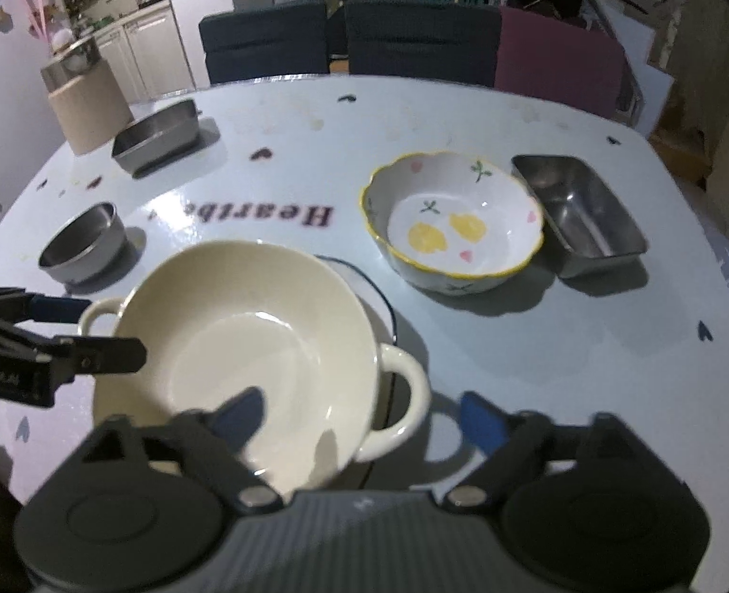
How far does the pale blue-white table near (529,351) lie from the point of view of this shot?
23.9cm
Work out how far the rectangular steel tray near (581,218) is from the point at (593,104).
175.1cm
depth of the rectangular steel tray near (581,218)
31.1cm
please estimate depth for the point at (240,326)
23.4cm
Give the depth of the point at (500,62) relative to the camera.
135.7cm
From the viewpoint of this shot, is the point at (130,192) under 20cm away? (yes/no)
no
At what distance from the camera does the point at (465,241) appear?
28.6cm
